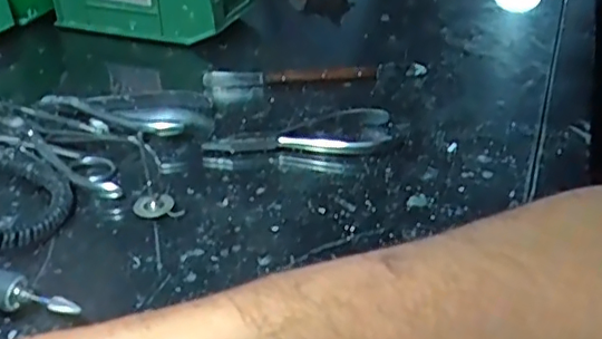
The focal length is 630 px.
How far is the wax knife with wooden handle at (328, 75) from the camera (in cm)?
49.4
